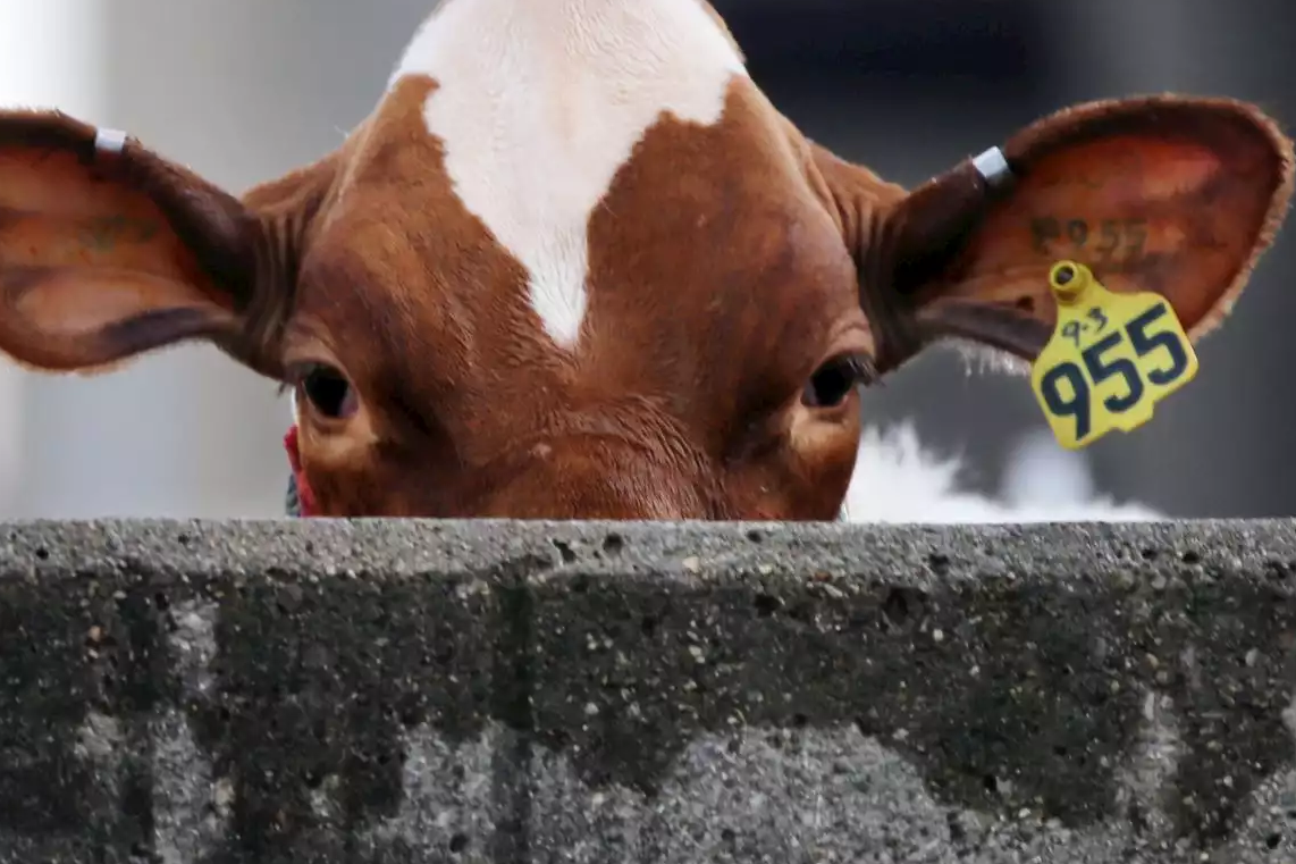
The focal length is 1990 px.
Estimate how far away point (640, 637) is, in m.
0.643
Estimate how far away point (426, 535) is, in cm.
64.7
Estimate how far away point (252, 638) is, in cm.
64.3
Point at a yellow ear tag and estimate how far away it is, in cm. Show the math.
Pixel: (1108, 358)
Edge pixels: (1079, 447), (1126, 293)
Size in the image = √((1126 - 1079)² + (447 - 293)²) = 161 px
True size ≈ 6.5 cm
Distance = focal length · true size / size in the image = 1990 · 6.5 / 161 = 80.3 cm
